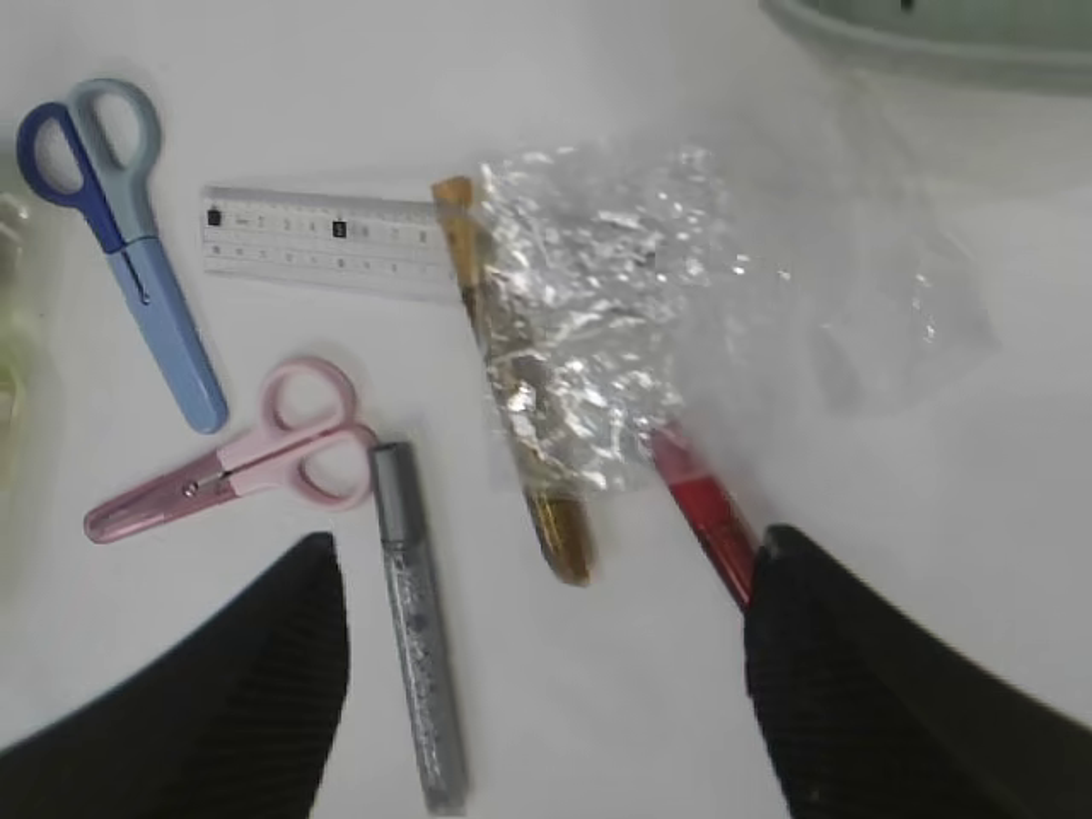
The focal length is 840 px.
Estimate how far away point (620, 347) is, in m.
0.25
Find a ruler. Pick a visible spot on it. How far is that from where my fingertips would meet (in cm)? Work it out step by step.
Where the fingertips would meet: pixel (541, 553), depth ≈ 12.1 cm
Ruler: pixel (377, 246), depth ≈ 26.4 cm
Ahead = object depth - fingertip depth = 26.4 - 12.1 = 14.3 cm
Right of the fingertips ≈ -5.3 cm
Down from the fingertips ≈ -6.7 cm
Total distance = √(ahead² + right² + down²) = √(14.3² + (-5.3)² + (-6.7)²) = 16.7 cm
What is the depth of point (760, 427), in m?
0.25
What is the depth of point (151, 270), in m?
0.29
